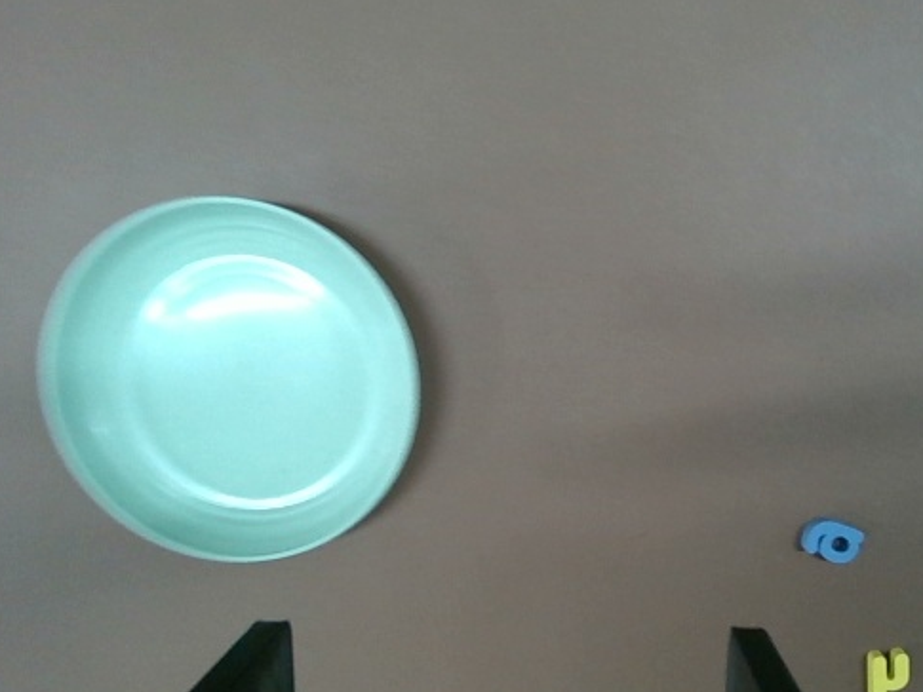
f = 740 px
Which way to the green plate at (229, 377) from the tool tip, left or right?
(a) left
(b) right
a
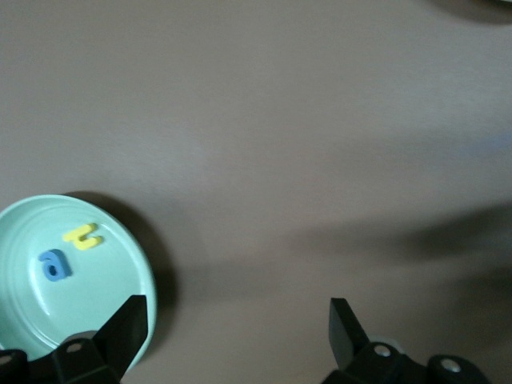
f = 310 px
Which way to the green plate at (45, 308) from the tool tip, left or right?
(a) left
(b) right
a
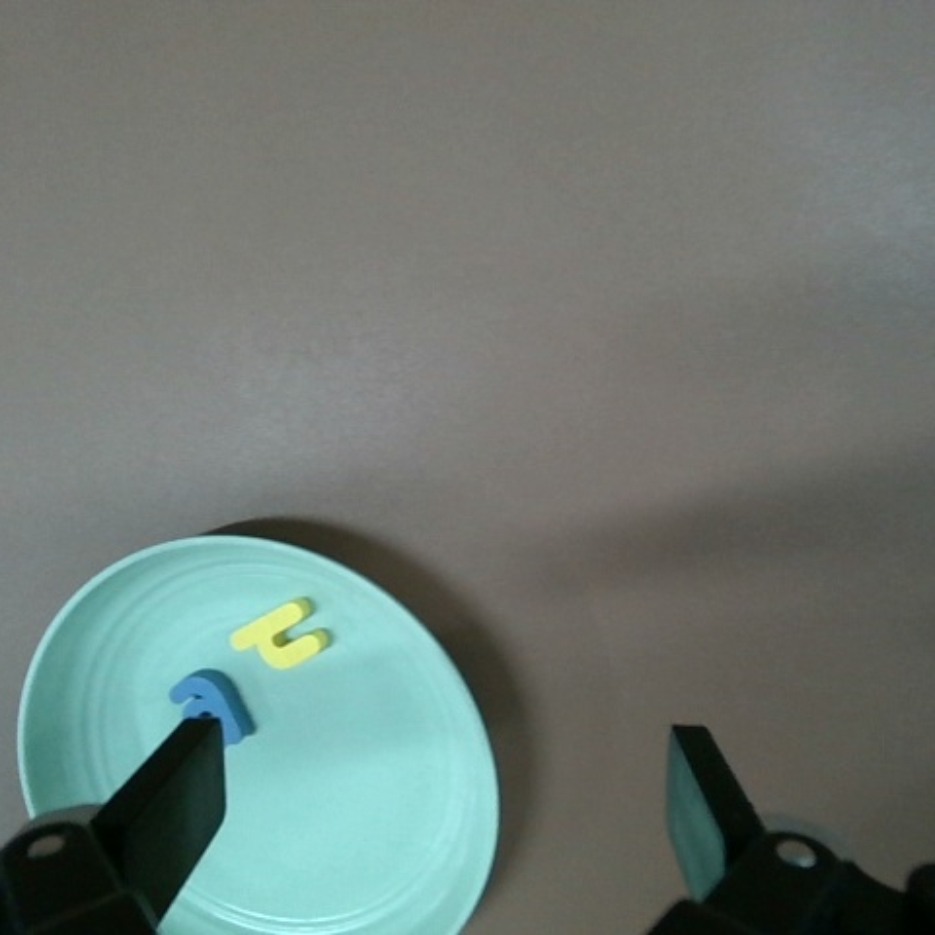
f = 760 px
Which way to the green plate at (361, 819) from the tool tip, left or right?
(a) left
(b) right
a
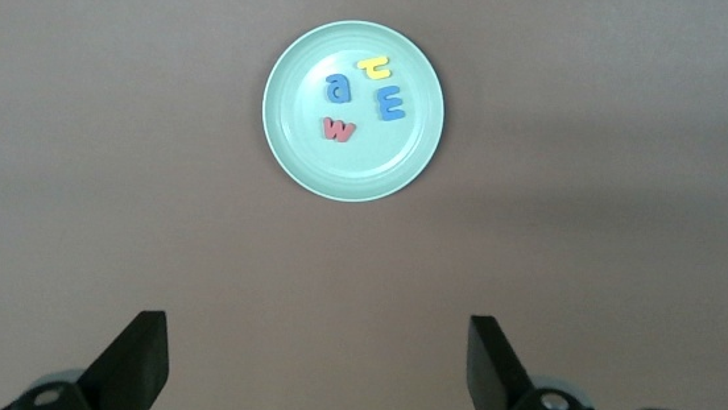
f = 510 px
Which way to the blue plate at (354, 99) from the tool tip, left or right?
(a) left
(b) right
b
